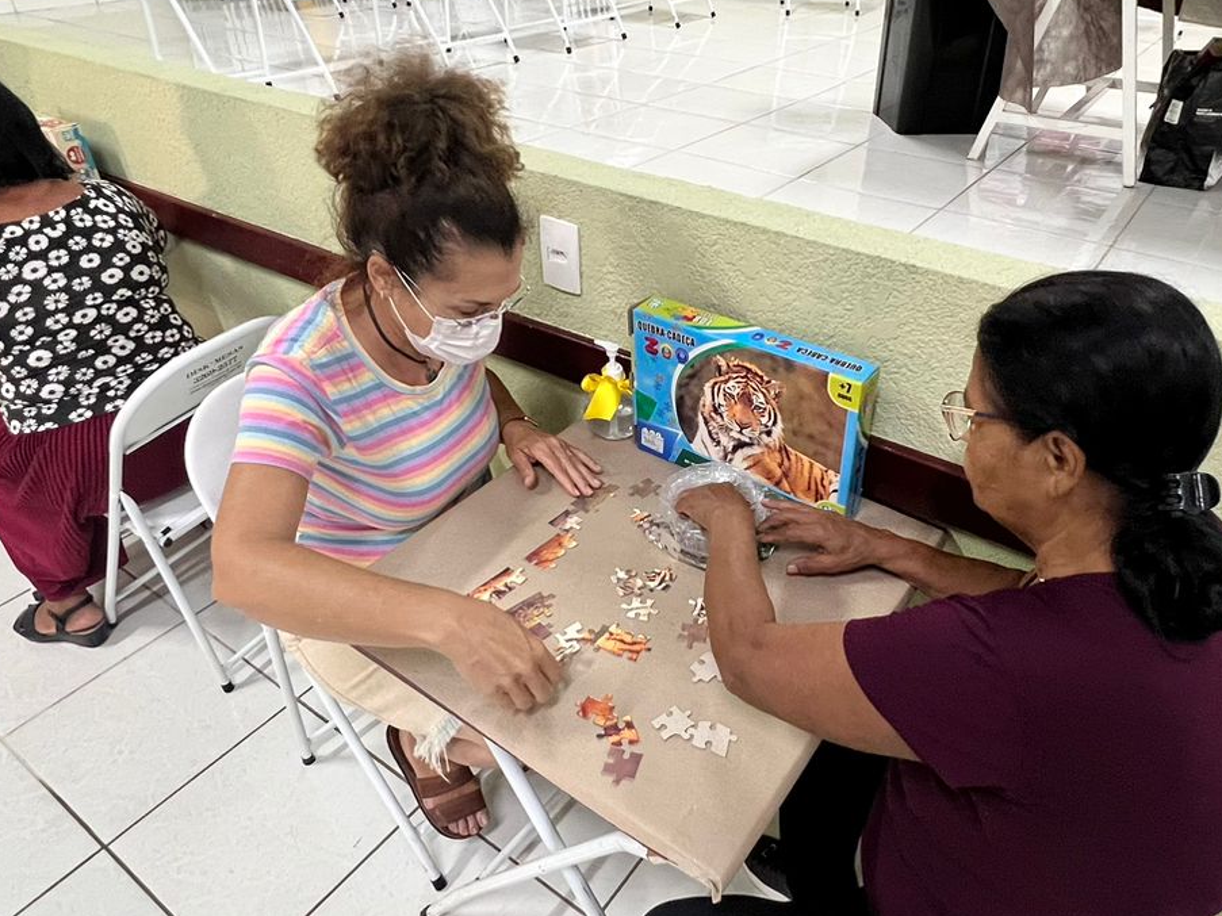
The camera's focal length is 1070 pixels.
Tell me if the jigsaw puzzle box at (753, 401) is nearer to the camera than 3 meters. -> Yep.
From the camera's point of view, which is nearer: the point at (214, 778) or the black trash bin at (941, 11)? -> The point at (214, 778).
Is distance camera to the point at (1183, 757) smaller than 0.7 meters? -> Nope.
Checking: how far is the point at (1018, 724) from my camera right now? Roughly is fine. -> About 1.0 meters.
Depth reading at the point at (1137, 359)? Roughly is fine. -> About 1.0 meters.
Find the distance between the point at (1183, 757) and the jigsaw puzzle box at (753, 401). Roughly is fine. -> About 0.7 meters.
